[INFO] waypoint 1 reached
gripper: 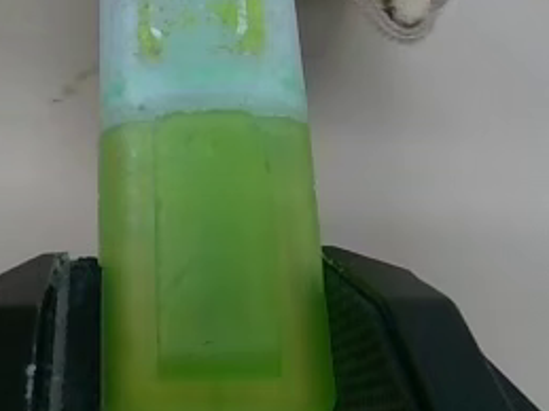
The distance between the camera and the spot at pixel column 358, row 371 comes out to 3 in.
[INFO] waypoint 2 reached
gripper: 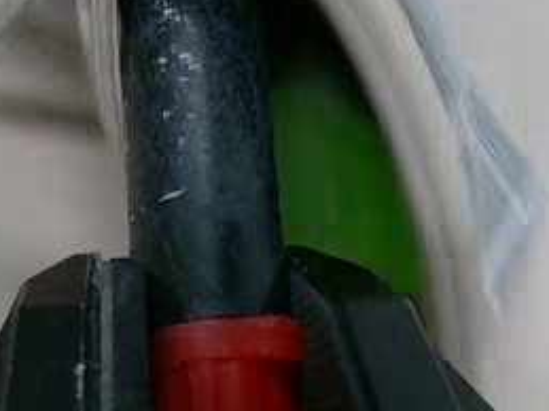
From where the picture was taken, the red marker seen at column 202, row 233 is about 3 in away.
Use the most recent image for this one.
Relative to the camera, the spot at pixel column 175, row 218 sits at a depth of 3 in.
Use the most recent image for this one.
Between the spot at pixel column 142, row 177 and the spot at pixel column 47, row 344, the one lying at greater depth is the spot at pixel column 142, row 177.
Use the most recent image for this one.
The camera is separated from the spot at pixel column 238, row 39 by 4 in.
